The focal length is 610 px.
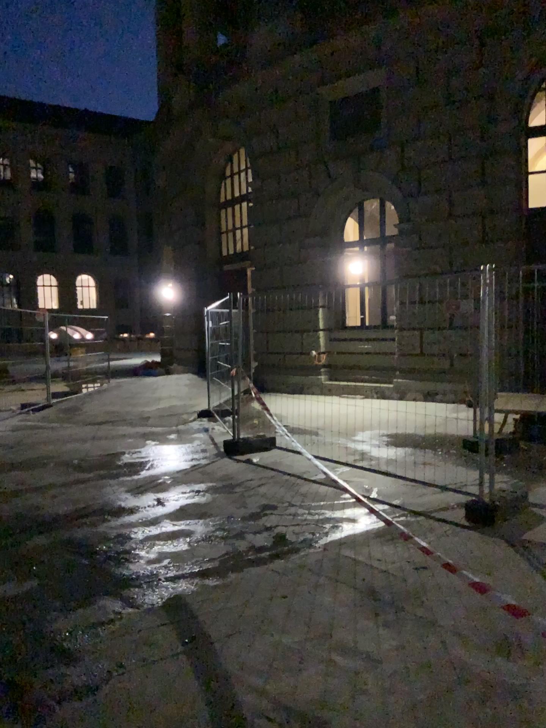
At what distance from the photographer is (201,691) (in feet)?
8.10

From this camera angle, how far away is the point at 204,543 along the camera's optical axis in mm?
4180

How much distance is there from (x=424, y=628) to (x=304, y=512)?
1.98 meters

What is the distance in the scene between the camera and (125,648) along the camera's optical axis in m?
2.79

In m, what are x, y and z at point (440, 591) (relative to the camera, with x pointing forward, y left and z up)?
(3.38, -0.94, -1.31)

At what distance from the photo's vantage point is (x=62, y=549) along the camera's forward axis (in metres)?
4.08

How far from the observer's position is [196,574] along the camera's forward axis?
3.64 metres

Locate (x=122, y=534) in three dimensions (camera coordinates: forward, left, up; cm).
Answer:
(434, 107, -128)

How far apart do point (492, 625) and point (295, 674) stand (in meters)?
1.05

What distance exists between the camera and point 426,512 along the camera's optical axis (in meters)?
4.75

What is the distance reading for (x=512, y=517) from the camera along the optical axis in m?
4.52

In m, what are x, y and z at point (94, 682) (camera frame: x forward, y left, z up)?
(2.53, 0.74, -1.36)

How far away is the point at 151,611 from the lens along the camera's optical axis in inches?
124

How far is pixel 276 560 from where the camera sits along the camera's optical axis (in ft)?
12.7
